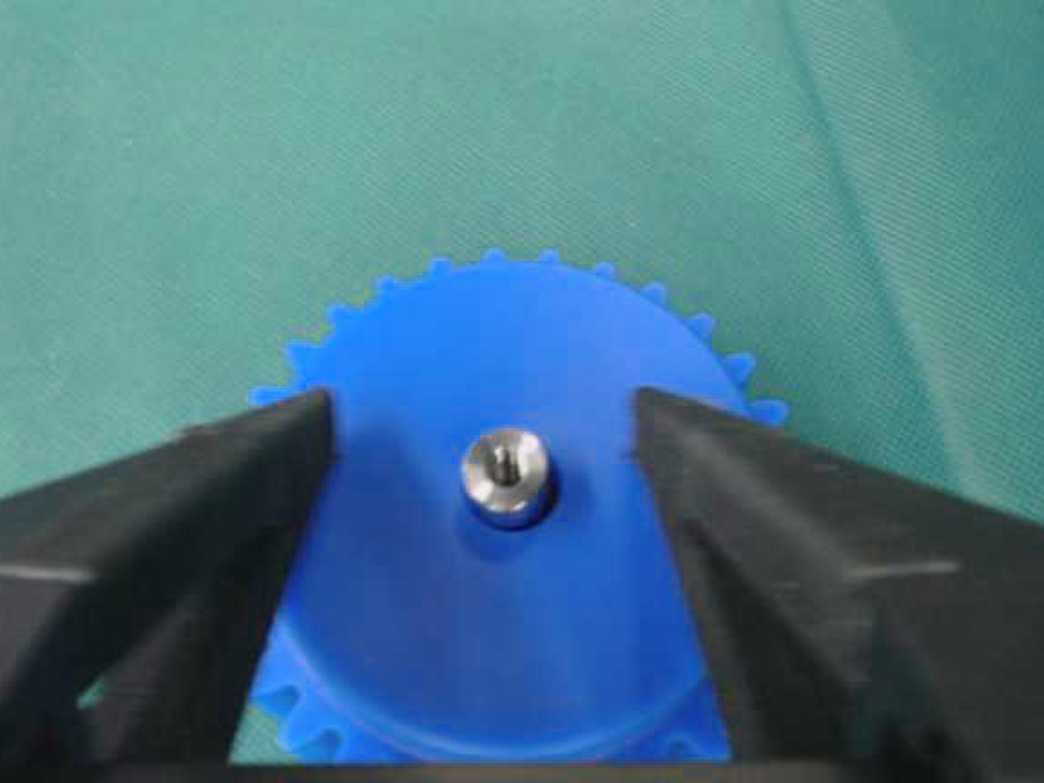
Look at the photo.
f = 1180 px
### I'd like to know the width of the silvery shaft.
11 millimetres.

